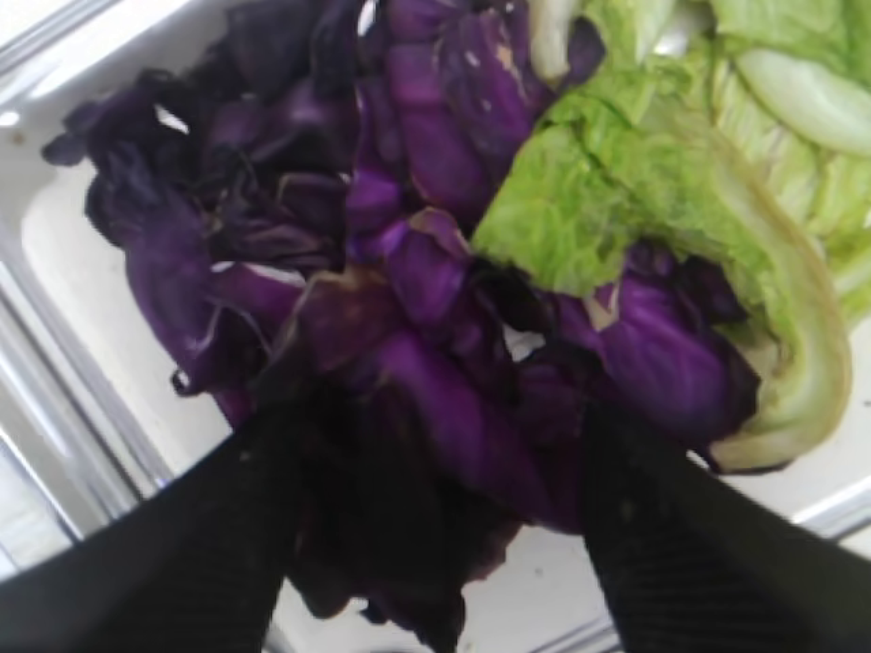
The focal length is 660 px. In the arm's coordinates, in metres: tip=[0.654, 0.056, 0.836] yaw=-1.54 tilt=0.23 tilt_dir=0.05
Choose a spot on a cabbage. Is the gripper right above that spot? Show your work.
Cabbage: at (410, 342)
Going straight down, the gripper lands at: (442, 442)
Gap right in the picture ≈ -0.006 m
Gap up in the picture ≈ 0.018 m
Picture right, in the arm's axes = (cos(yaw), sin(yaw)) = (cos(-1.54), sin(-1.54)) = (0.031, -1.000)
Picture up, in the arm's axes = (-sin(yaw), cos(yaw)) = (1.000, 0.031)
Move = gap right * picture right + gap up * picture up = -0.006 * (0.031, -1.000) + 0.018 * (1.000, 0.031) = (0.018, 0.007) m
Target = tip + move = (0.654, 0.056) + (0.018, 0.007) = (0.672, 0.063) m
Distance to move = sqrt(0.018^2 + 0.007^2) = 0.019 m
Lined up (within 0.02 m)? 0.019 < 0.02, so yes
